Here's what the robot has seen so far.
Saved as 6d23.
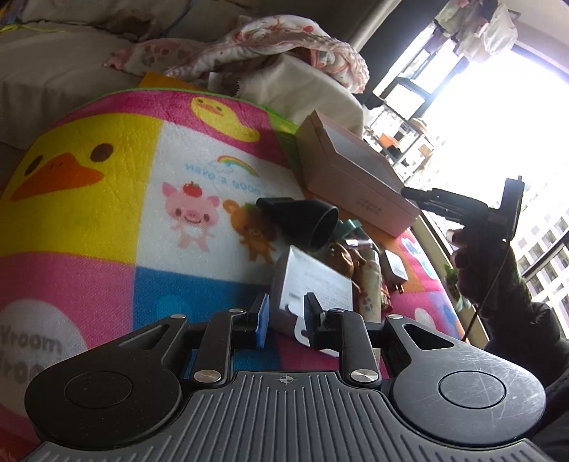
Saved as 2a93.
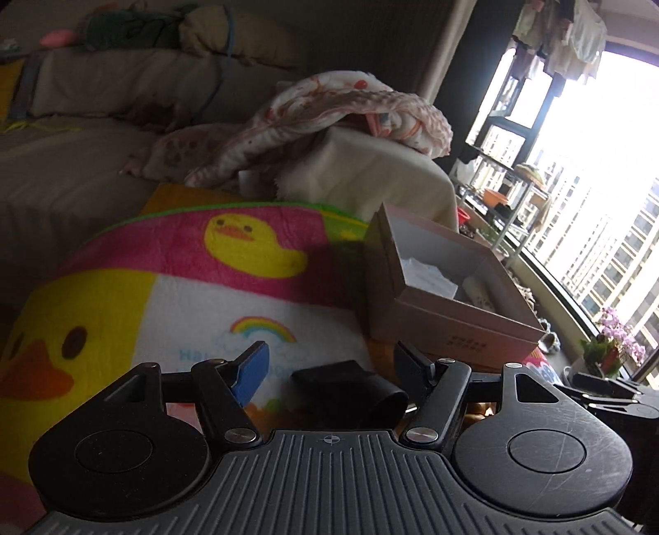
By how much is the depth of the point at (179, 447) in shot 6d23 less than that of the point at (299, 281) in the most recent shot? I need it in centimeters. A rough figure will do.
28 cm.

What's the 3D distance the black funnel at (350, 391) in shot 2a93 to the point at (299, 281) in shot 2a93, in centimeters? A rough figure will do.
Approx. 15 cm.

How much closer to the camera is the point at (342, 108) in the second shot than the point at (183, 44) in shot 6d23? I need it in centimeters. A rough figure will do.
12 cm.

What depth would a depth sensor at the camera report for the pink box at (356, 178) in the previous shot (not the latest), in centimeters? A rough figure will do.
Approx. 35 cm.

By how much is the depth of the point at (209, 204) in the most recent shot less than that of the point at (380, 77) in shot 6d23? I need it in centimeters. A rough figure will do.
65 cm.

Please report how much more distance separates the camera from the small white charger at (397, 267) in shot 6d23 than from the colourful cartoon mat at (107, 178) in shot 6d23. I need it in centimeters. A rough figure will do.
Approx. 14 cm.

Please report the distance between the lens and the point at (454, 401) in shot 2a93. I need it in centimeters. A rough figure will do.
Approx. 7 cm.

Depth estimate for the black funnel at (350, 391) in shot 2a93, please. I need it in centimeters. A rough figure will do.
Approx. 19 cm.

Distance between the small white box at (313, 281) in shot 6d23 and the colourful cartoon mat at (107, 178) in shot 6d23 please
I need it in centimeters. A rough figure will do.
Approx. 18 cm.

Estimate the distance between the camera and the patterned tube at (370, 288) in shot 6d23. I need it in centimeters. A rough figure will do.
Approx. 22 cm.

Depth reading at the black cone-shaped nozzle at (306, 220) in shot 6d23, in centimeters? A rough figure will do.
Approx. 24 cm.

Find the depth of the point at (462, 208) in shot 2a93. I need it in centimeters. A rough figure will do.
Approx. 277 cm.

